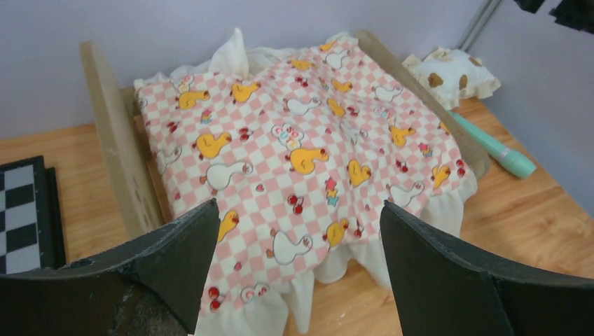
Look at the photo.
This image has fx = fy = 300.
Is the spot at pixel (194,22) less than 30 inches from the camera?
yep
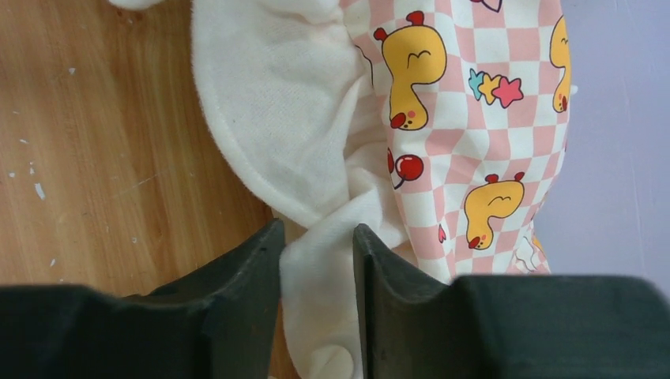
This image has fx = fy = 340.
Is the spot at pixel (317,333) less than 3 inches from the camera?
nope
